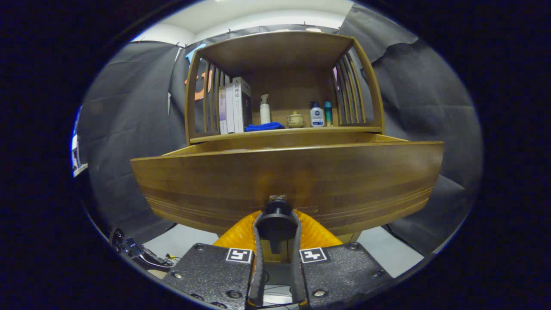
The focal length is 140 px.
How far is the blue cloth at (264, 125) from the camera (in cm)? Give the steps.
Real size ≈ 14.4 cm
Edge pixels: (245, 128), (282, 124)
Size in pixels = √((282 − 245)² + (128 − 124)²) = 37 px
Depth = focal length × real size ÷ size in pixels = 140 × 14.4 ÷ 37 = 54.5 cm
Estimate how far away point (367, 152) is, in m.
0.13
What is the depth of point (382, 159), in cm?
13.5
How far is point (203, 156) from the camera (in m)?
0.14
